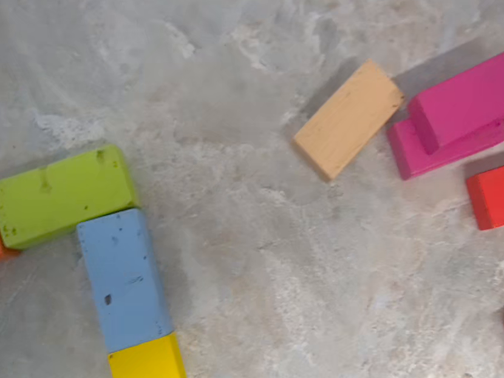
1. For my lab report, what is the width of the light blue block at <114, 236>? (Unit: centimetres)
My estimate is 3.1 cm.
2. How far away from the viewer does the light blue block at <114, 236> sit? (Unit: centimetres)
I'd estimate 19.8 cm.
